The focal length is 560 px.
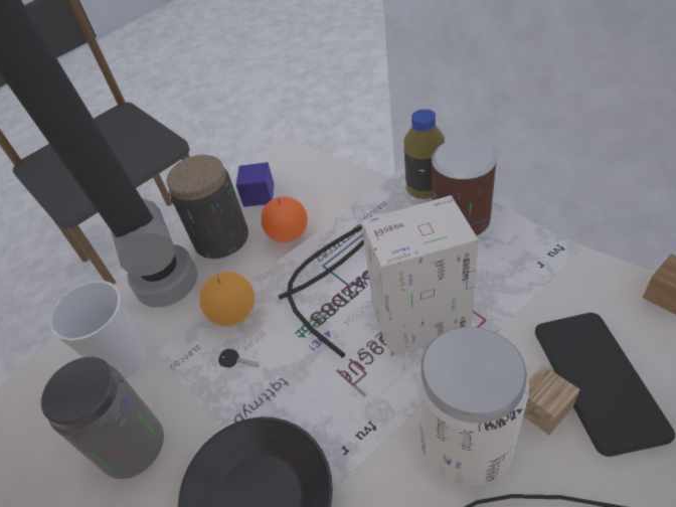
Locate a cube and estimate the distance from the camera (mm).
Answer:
[255, 184], 796 mm

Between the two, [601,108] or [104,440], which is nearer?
[104,440]

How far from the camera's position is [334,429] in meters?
0.583

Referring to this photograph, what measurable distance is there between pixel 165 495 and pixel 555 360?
423 millimetres

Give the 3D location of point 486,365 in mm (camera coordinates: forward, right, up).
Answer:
(451, 116, -88)

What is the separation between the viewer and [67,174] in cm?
161.5

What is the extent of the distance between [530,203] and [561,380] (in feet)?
2.228

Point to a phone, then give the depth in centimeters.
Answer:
[604, 385], 57.3 centimeters

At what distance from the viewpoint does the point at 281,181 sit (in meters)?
0.858

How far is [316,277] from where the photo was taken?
714 mm

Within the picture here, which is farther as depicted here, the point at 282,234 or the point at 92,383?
the point at 282,234

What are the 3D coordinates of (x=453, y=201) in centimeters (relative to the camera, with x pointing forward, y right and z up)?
(55.9, 11.2, 5.1)

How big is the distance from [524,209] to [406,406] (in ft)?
2.356

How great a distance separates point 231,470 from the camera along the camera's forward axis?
562 mm

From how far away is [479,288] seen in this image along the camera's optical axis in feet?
2.228

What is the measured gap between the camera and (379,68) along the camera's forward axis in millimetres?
2616

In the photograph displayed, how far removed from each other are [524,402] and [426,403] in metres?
0.075

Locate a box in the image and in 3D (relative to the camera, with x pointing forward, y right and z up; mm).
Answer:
[420, 272], at (536, 78, -18)

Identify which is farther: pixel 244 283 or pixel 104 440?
pixel 244 283

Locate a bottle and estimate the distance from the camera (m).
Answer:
[420,152], 0.731 m

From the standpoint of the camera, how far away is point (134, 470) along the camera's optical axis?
1.838ft
